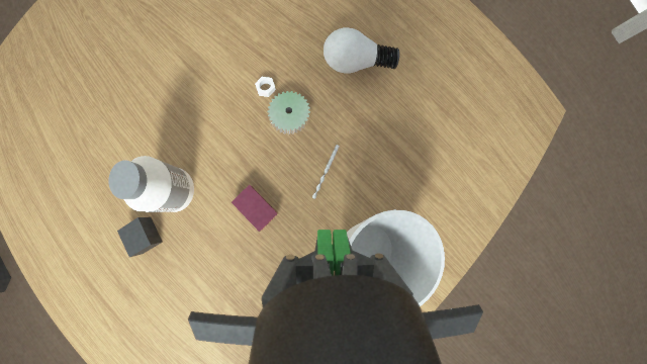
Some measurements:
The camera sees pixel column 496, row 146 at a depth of 34 cm.
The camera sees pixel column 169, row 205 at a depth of 25 cm.
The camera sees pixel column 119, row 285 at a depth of 28 cm.
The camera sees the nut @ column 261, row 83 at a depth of 32 cm.
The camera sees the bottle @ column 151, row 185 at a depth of 22 cm.
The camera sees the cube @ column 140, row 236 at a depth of 26 cm.
